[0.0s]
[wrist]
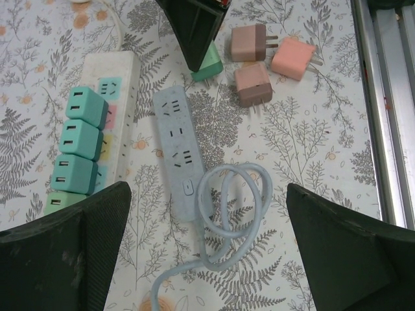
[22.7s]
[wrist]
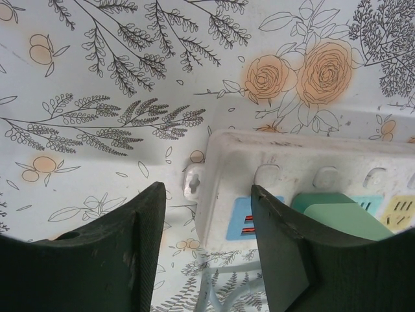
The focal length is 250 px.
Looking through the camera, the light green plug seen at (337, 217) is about 14.1 cm away.
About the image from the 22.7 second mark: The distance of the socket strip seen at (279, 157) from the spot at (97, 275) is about 11.2 cm.
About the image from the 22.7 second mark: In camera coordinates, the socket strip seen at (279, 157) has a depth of 14.5 cm.
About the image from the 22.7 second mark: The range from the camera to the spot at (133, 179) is 16.3 cm.
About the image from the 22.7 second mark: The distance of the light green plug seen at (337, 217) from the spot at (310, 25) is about 11.2 cm.
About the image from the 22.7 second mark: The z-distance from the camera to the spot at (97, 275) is 6.0 cm.
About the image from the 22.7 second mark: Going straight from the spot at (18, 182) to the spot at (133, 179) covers 6.5 cm.
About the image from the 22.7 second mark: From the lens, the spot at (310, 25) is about 14.7 cm away.
